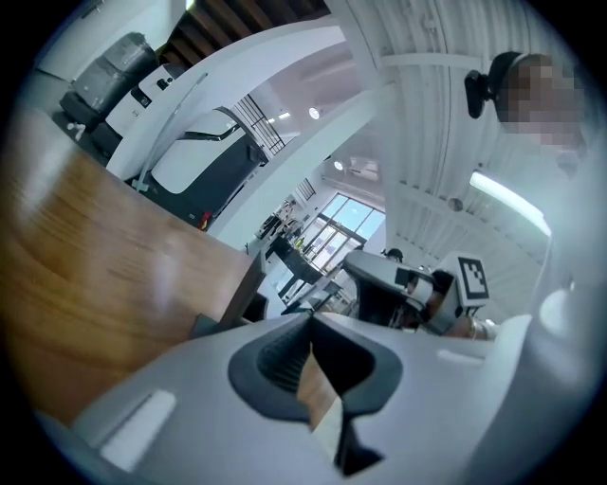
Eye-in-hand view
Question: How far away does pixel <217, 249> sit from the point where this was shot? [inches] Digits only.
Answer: 17.1

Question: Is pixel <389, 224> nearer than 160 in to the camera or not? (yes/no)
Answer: Yes.

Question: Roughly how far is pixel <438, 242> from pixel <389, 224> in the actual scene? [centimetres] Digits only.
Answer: 110.8

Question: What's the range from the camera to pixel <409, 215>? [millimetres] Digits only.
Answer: 2423

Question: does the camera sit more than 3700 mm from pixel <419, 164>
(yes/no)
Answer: No.

